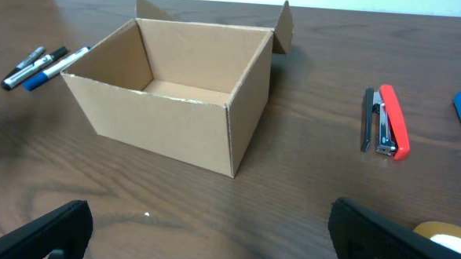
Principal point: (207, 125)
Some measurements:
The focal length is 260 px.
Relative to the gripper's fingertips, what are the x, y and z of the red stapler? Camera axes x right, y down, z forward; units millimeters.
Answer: (203, -60, 200)
